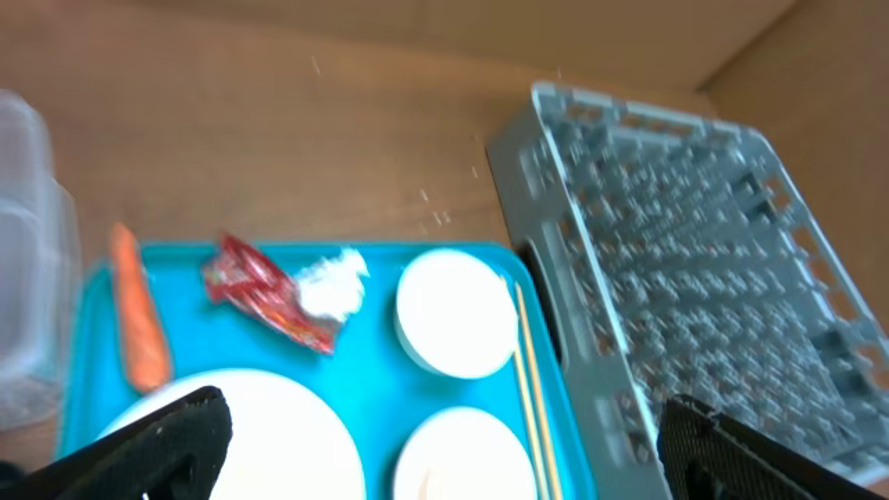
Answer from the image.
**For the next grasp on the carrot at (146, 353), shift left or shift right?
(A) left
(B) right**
A

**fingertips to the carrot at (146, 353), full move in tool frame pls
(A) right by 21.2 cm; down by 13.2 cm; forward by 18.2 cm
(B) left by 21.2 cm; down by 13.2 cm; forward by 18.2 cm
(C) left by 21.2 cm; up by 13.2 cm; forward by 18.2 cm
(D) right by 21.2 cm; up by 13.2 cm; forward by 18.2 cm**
B

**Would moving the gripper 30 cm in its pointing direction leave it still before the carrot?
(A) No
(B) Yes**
A

